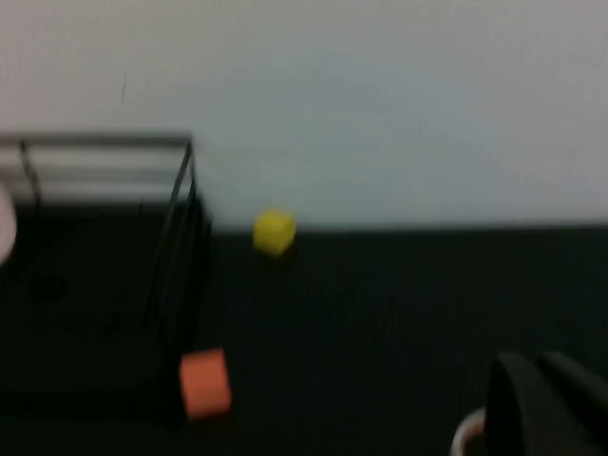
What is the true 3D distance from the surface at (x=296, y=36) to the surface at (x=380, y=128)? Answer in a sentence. The distance is about 5.3in.
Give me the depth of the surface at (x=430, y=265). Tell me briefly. Close to 24.8in.
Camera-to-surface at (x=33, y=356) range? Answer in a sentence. The camera is 19.6in from the surface at (x=33, y=356).
